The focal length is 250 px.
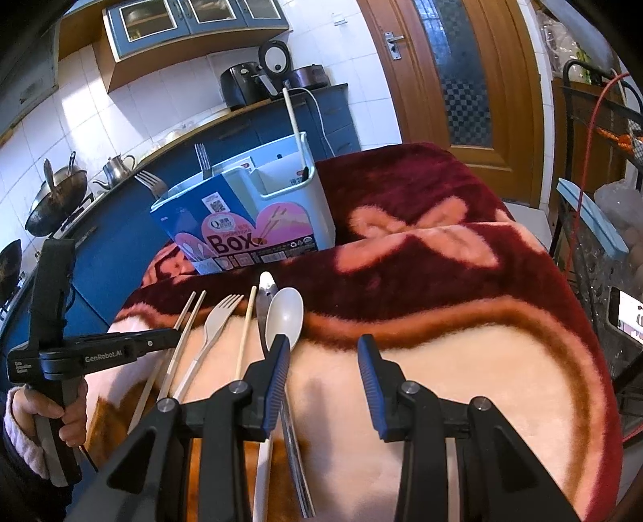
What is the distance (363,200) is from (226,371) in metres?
0.249

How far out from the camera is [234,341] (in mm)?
192

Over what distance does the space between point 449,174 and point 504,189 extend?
4.035ft

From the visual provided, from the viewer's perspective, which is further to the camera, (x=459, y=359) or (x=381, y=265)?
(x=381, y=265)

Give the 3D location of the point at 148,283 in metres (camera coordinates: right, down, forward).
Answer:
(-0.326, 0.008, 0.381)

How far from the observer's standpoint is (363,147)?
1437 mm

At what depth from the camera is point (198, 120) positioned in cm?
103.1

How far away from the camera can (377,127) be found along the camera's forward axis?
128.7 cm

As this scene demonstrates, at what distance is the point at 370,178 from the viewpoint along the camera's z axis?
345 mm

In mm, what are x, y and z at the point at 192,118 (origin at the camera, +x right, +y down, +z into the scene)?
(-710, -877, 998)

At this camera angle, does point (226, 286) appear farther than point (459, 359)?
Yes

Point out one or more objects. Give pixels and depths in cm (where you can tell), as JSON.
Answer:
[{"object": "box", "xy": [257, 225], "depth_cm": 22.6}, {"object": "spoon", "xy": [285, 317], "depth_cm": 17.7}, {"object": "pale stick", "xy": [291, 117]}, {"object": "wire rack", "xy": [595, 249]}, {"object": "metal fork", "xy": [203, 161], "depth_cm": 23.4}]

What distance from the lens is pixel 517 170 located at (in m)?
0.941

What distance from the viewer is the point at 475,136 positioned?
3.221 ft

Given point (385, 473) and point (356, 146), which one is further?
point (356, 146)

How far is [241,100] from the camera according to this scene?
0.927 metres

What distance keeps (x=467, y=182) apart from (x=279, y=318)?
277mm

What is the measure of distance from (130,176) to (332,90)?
1168 mm
